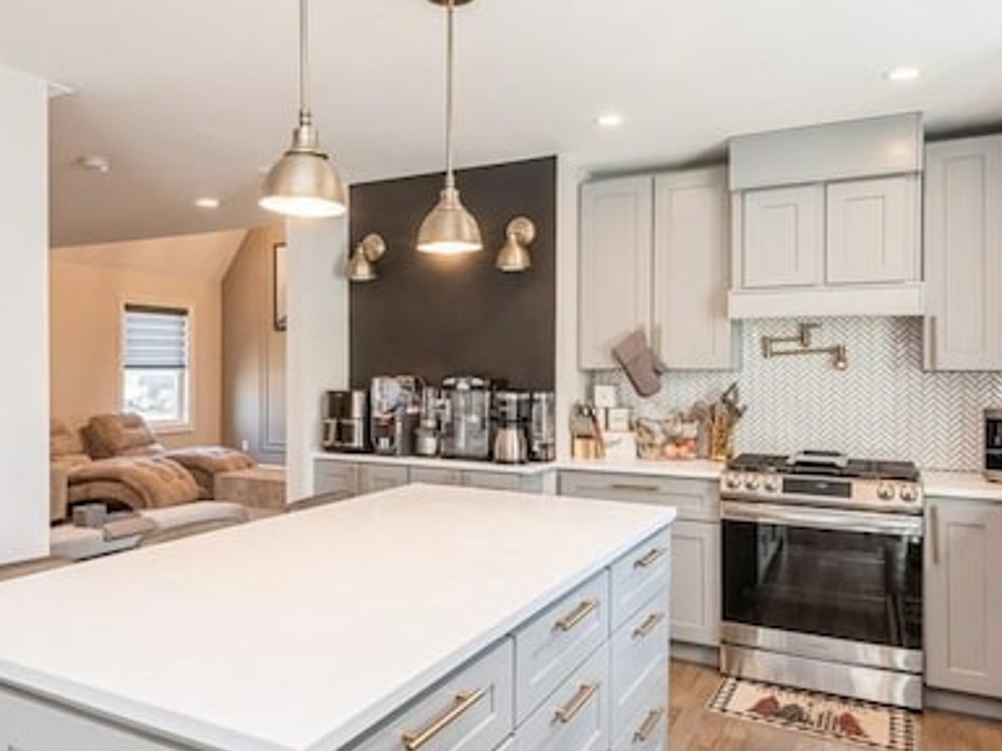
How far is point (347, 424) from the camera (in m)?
4.783
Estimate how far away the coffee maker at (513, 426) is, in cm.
427.3
